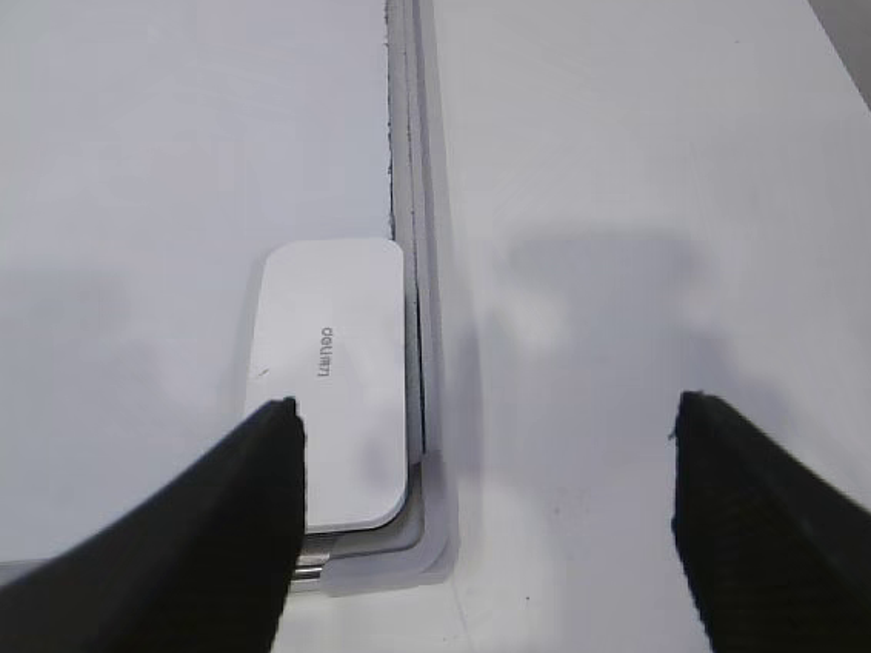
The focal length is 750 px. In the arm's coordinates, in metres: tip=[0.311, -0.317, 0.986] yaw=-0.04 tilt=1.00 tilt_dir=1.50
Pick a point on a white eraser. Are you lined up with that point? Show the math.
White eraser: pixel (334, 385)
Where the gripper would land if lowered straight down: (457, 636)
Error right in the picture ≈ -0.049 m
Error up in the picture ≈ 0.083 m
Picture right, in the arm's axes = (cos(yaw), sin(yaw)) = (cos(-0.04), sin(-0.04)) = (0.999, -0.040)
Picture up, in the arm's axes = (-sin(yaw), cos(yaw)) = (0.040, 0.999)
Move = error right × picture right + error up × picture up = -0.049 × (0.999, -0.040) + 0.083 × (0.040, 0.999) = (-0.046, 0.085) m
Target = tip + move = (0.311, -0.317) + (-0.046, 0.085) = (0.265, -0.232) m
Distance to move = √((-0.046)² + 0.085²) = 0.097 m
Lined up (within 0.02 m)? 0.097 ≥ 0.02, so no
